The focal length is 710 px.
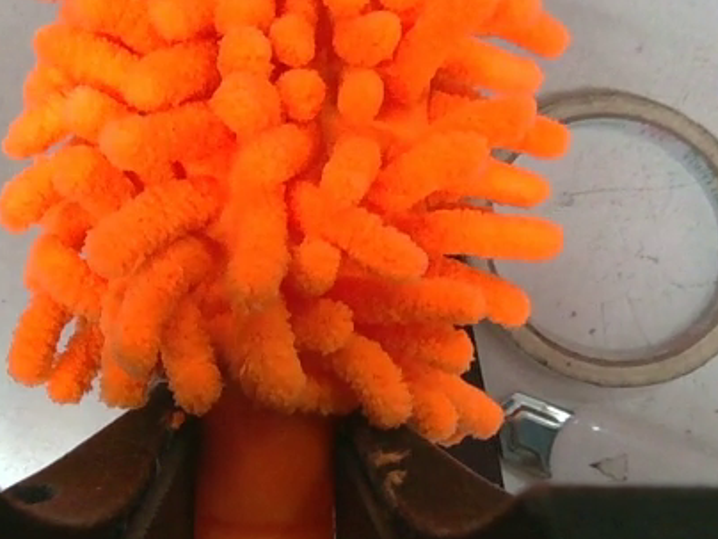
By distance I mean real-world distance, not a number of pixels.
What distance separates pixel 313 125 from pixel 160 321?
3.8 centimetres

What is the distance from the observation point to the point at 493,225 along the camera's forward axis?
116mm

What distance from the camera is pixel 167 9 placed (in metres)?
0.101

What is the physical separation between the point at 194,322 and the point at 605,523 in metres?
0.079

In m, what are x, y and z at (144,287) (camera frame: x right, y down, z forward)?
(-0.031, 0.003, 0.099)

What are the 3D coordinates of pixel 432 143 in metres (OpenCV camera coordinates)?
(0.011, -0.019, 0.108)

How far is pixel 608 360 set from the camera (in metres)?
0.226

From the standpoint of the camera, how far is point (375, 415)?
0.343 feet

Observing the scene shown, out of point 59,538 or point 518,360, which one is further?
point 518,360

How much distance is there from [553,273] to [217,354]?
15.1 cm

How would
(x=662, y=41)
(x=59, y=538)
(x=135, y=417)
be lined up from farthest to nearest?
1. (x=662, y=41)
2. (x=135, y=417)
3. (x=59, y=538)

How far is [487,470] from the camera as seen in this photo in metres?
0.214

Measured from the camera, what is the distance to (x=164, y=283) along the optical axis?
0.100 meters

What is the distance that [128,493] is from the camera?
0.073 metres

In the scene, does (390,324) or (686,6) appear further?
(686,6)

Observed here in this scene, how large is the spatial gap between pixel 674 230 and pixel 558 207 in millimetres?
38

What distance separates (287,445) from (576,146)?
0.166 meters

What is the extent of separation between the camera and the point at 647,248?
0.772ft

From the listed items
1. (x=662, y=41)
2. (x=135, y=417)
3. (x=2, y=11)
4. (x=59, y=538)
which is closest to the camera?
(x=59, y=538)

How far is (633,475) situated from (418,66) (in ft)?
0.504

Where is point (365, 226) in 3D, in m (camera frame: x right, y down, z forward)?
(0.001, -0.006, 0.103)

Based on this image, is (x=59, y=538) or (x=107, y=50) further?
(x=107, y=50)

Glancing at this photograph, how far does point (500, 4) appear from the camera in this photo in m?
0.116
